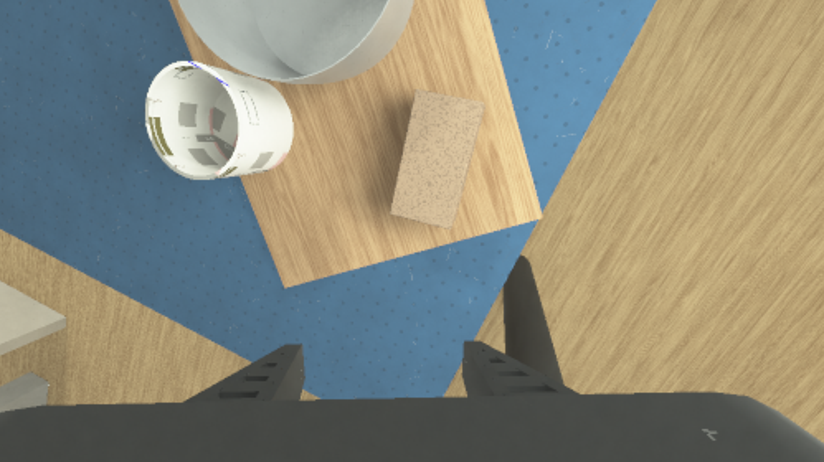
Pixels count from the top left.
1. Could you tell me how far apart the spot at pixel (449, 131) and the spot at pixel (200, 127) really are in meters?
0.289m
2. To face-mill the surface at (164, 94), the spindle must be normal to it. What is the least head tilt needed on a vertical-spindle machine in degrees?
90 deg
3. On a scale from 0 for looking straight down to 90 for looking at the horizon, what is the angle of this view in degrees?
17 deg
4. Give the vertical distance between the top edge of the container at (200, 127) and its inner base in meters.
0.091m
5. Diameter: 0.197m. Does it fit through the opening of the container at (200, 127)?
no
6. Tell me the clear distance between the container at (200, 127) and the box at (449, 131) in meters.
0.142m
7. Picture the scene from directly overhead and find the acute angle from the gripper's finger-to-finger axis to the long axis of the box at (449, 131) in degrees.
78 deg
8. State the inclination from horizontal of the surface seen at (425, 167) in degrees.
0 deg
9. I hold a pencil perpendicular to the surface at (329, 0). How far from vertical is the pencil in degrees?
0 deg
